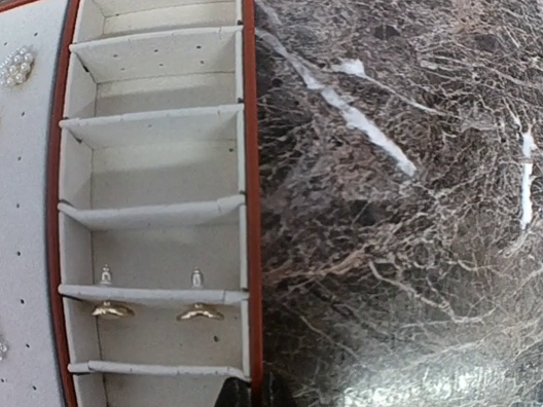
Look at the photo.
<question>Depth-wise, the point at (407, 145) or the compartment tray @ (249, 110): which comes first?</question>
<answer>the compartment tray @ (249, 110)</answer>
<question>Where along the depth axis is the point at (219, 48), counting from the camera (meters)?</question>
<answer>0.09 m</answer>
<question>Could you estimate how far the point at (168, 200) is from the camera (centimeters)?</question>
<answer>10 cm</answer>
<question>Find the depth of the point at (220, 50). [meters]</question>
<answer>0.10 m</answer>
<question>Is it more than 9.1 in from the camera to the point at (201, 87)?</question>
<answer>no</answer>
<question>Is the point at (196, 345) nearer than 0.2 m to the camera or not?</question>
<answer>yes</answer>
